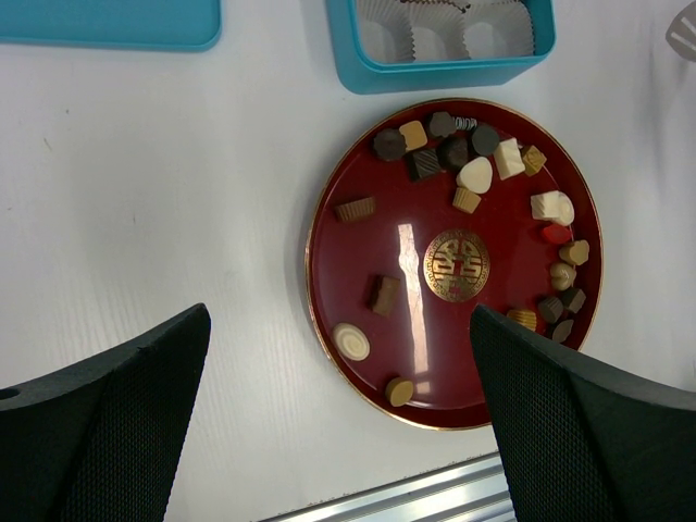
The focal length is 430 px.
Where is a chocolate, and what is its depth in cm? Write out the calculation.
Position in the image: (389, 141)
Edges: (373, 144), (405, 144)
Size in pixels = 405 − 373 = 32 px
Physical size ≈ 2.8 cm
Distance = focal length × physical size / size in pixels = 430 × 2.8 / 32 = 37.6 cm
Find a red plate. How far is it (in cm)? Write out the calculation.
Position in the image: (419, 343)
Edges: (330, 357), (571, 159)
Size in pixels = √((571 − 330)² + (357 − 159)²) = 312 px
Physical size ≈ 29.6 cm
Distance = focal length × physical size / size in pixels = 430 × 29.6 / 312 = 40.8 cm
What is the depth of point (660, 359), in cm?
48.2
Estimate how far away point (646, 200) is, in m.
0.468
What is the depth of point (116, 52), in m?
0.327
